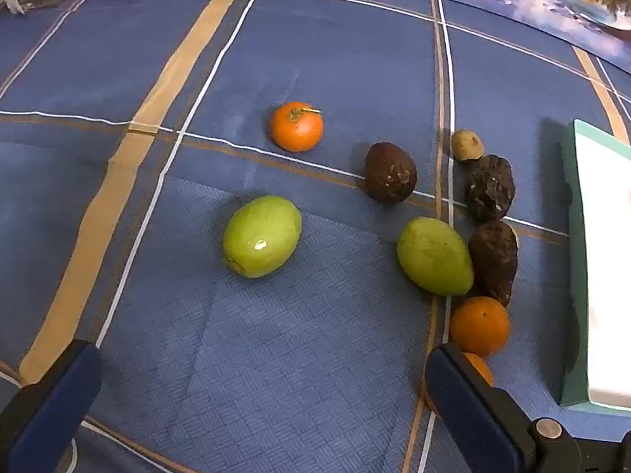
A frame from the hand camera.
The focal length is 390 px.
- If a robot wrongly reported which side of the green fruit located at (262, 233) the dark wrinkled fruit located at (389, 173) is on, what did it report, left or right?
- Left
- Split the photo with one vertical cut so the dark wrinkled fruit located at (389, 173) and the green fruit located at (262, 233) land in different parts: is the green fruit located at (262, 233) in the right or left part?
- Left
